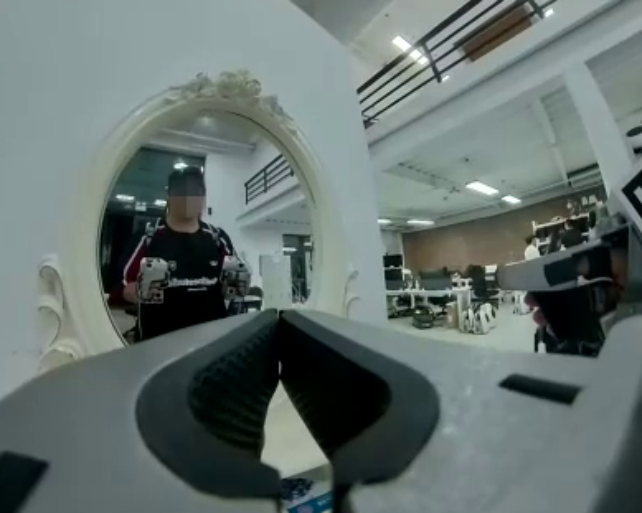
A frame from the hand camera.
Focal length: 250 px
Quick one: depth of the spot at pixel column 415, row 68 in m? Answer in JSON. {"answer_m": 2.55}
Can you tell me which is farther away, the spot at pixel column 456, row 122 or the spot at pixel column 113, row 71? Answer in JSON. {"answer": "spot at pixel column 456, row 122"}
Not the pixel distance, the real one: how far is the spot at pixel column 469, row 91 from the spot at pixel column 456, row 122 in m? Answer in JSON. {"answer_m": 0.33}
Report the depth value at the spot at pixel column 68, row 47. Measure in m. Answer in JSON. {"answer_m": 0.21}
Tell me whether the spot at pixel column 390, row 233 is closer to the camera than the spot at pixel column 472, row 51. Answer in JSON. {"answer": false}
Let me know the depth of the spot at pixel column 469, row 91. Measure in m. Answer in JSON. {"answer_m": 1.92}
